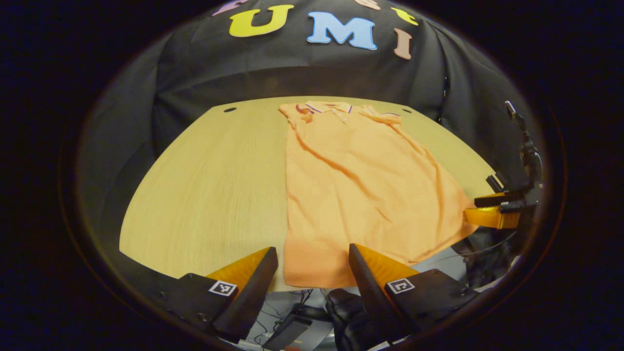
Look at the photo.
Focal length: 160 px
Question: Which one is deeper in the image, the spot at 297,270 or the spot at 403,207?
Answer: The farther one is the spot at 403,207.

Question: the spot at 332,100 further than 10 in from cam
Yes or no?
Answer: Yes.

Question: How much distance separates the camera from the spot at 410,144?
Answer: 13.8 in.

